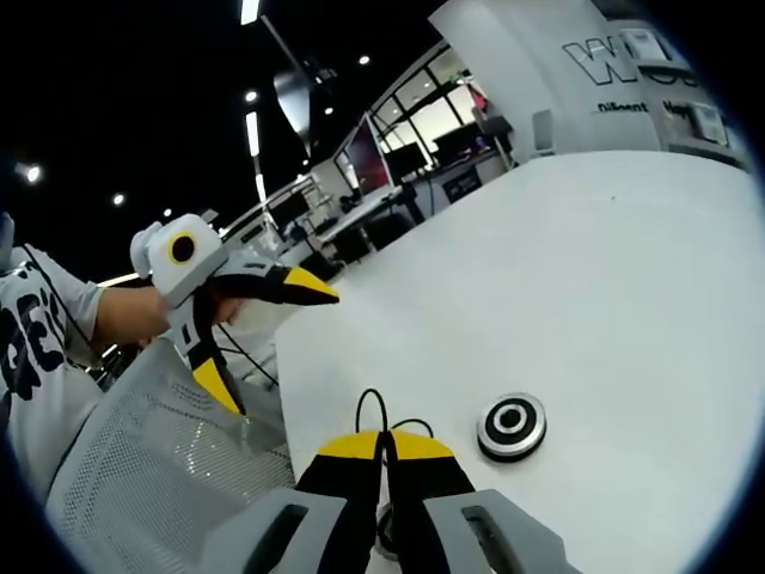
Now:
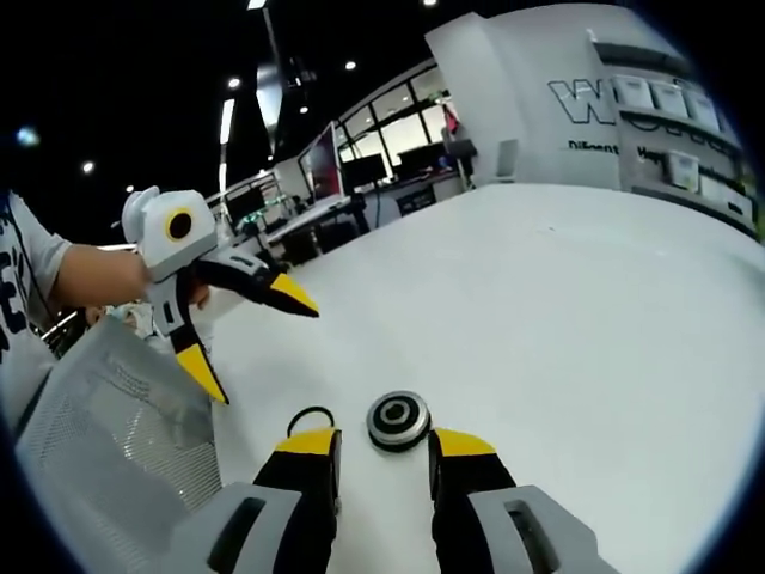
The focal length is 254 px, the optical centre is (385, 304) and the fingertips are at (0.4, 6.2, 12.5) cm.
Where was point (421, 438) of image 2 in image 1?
[536, 446]
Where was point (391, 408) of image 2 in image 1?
[506, 414]
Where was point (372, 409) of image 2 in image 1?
[483, 415]
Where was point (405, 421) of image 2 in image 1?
[522, 429]
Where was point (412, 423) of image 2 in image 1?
[530, 431]
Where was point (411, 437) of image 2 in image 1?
[528, 447]
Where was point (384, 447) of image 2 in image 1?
[497, 458]
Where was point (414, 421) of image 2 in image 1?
[531, 429]
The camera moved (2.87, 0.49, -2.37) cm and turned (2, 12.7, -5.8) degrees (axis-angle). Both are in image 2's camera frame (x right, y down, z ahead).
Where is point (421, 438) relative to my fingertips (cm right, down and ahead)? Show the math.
Same point in image 1: (536, 446)
Lens distortion: too large to triangulate
Depth by eye ≈ 14.4 cm
Right of the camera ≈ 2.3 cm
Down from the camera ≈ 8.5 cm
Offset = (right, down, depth) - fingertips = (2.3, 8.5, 14.4) - (0.4, 6.2, 12.5) = (1.9, 2.3, 1.9) cm
Between the fingers? no
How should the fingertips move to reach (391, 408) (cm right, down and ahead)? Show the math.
Same point in image 1: (506, 414)
Lens distortion: too large to triangulate
Depth by eye ≈ 15.9 cm
Right of the camera ≈ 0.4 cm
Down from the camera ≈ 6.9 cm
Offset = (right, down, depth) - fingertips = (0.4, 6.9, 15.9) - (0.4, 6.2, 12.5) = (0.0, 0.7, 3.4) cm
Between the fingers? no
